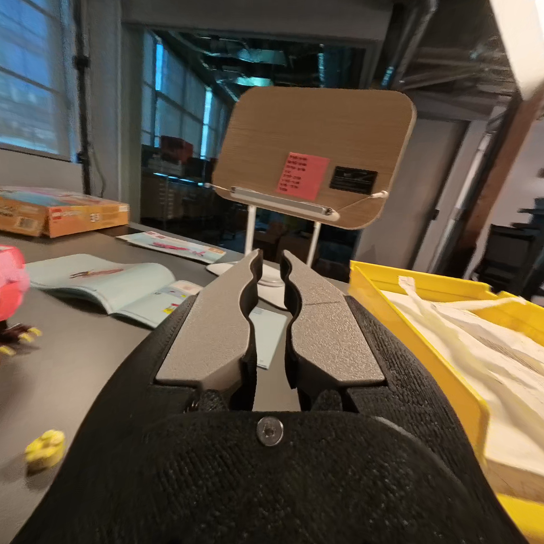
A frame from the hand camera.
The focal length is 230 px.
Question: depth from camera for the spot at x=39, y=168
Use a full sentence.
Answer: From the viewpoint of this photo, the spot at x=39, y=168 is 2.56 m away.

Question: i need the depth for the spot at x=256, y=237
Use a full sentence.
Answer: The range from the camera to the spot at x=256, y=237 is 3.16 m.

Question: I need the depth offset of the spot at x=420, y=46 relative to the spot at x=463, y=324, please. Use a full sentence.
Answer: Behind the spot at x=463, y=324, at a greater camera distance, sits the spot at x=420, y=46, by 2.21 m.

